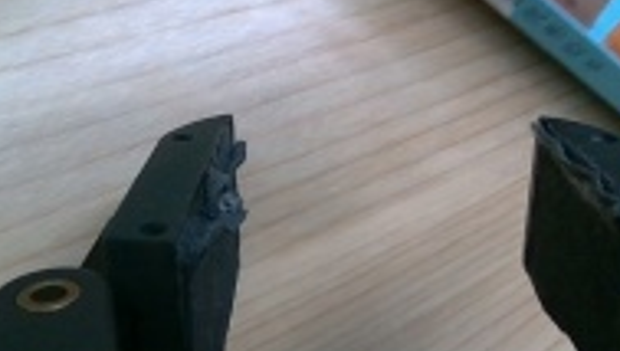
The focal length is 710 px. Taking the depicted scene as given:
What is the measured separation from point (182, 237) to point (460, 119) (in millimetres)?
81

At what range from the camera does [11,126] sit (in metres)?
0.104

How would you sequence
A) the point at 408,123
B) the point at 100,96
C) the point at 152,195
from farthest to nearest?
the point at 408,123 > the point at 100,96 > the point at 152,195

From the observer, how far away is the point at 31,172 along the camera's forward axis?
10.4 cm

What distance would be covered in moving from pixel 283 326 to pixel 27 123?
51mm

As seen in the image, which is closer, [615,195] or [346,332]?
[615,195]

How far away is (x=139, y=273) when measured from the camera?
0.071 meters

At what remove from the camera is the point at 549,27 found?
13.0 centimetres

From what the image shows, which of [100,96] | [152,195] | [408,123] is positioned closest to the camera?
[152,195]

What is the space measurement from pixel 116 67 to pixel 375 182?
0.049 metres

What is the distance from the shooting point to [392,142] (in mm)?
131

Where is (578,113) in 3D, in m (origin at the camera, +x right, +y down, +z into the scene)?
(0.058, -0.013, 0.152)

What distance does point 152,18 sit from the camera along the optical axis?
11.6 centimetres

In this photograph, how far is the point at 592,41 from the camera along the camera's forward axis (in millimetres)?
129

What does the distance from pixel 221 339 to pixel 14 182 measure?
4.2 centimetres

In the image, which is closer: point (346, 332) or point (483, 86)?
point (346, 332)

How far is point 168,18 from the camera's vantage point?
0.117m

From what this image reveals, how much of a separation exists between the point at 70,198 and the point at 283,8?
0.050 meters

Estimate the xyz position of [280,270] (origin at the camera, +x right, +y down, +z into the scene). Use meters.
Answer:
(-0.005, 0.016, 0.118)

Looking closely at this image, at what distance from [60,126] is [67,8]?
0.062 feet

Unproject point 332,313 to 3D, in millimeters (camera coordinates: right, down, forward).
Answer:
(4, 23, 120)

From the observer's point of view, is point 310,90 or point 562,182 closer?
point 562,182

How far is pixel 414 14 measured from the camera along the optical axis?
13.9 cm
